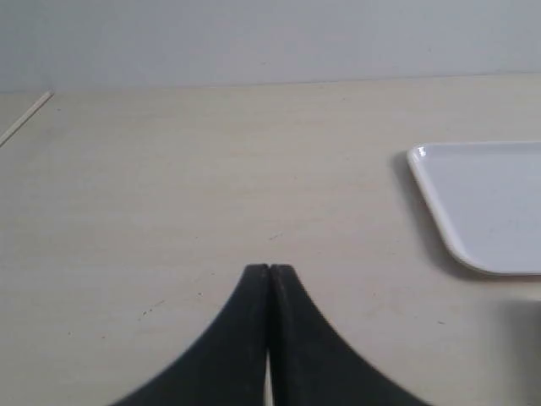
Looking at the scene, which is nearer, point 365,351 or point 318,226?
point 365,351

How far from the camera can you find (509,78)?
24.90 inches

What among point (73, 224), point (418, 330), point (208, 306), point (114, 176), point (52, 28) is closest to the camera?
point (418, 330)

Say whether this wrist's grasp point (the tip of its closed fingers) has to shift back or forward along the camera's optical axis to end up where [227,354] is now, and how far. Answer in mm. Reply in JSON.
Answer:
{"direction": "back", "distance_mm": 47}

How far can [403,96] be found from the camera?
23.63 inches

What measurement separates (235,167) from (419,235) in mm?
211

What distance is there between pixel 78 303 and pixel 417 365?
0.831ft

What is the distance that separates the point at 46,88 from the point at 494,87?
684mm

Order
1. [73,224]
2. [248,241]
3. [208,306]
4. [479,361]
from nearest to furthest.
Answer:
[479,361], [208,306], [248,241], [73,224]

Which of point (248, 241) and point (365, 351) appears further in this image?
point (248, 241)

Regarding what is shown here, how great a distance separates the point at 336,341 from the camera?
79 mm

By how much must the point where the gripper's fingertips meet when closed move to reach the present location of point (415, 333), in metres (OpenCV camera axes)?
(0.100, 0.072, 0.171)

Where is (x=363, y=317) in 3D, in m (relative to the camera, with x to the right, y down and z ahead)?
(0.069, 0.097, 0.304)

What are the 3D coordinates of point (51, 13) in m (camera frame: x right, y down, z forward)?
(-0.310, -0.242, 0.598)

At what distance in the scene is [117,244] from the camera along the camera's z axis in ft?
1.251

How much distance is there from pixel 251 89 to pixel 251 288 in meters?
0.580

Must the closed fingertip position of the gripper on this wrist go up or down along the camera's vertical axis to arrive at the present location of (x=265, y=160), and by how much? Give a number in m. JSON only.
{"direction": "up", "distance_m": 0.060}

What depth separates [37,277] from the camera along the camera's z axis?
354 millimetres

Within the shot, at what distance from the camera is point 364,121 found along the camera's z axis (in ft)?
1.796

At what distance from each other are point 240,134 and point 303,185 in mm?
140

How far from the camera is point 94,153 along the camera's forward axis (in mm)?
516

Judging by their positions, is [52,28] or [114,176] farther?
[52,28]

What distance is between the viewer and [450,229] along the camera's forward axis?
0.365m

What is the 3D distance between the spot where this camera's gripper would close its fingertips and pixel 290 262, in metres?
0.235

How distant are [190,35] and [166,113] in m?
0.123

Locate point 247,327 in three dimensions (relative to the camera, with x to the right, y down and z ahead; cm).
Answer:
(-0.4, 2.8, 8.3)

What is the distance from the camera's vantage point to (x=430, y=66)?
644mm
